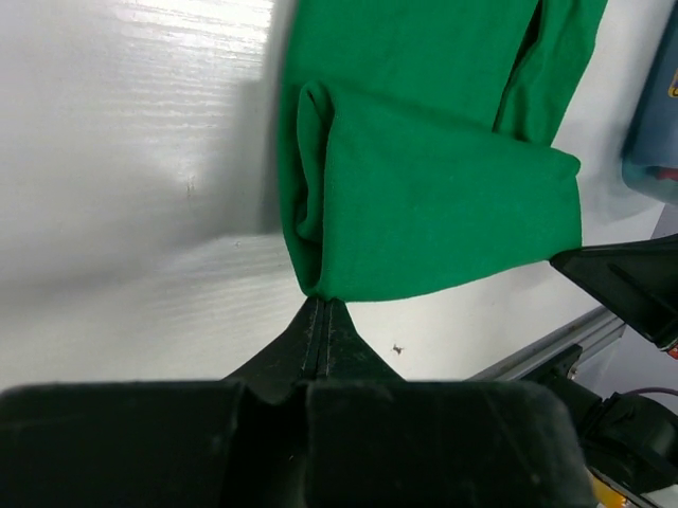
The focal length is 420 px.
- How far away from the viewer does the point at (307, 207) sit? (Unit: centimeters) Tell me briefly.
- It's roughly 16.1cm from the lens.
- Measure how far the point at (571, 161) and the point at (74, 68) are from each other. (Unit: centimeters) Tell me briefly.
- Around 26.3cm, point to point.
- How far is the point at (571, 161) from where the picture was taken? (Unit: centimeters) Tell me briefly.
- Close to 26.0cm.
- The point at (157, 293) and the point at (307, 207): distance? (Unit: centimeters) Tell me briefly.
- I'd say 6.8cm.
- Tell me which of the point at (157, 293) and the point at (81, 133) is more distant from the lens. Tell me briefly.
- The more distant is the point at (157, 293).
